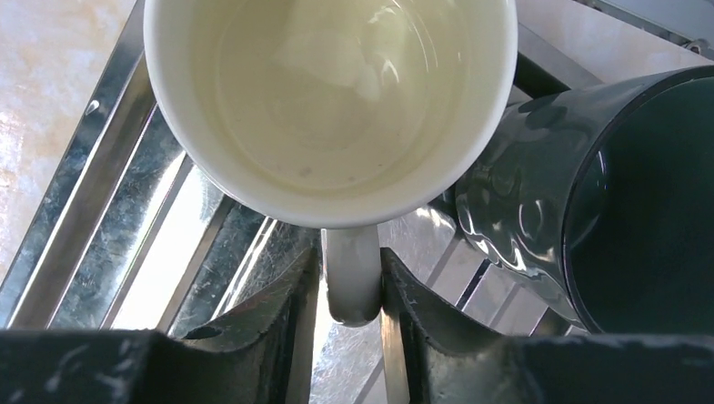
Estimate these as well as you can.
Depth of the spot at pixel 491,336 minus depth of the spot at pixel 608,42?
-120 mm
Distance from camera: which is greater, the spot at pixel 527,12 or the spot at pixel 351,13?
the spot at pixel 527,12
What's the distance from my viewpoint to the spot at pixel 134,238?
178 mm
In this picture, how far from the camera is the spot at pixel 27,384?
31 mm
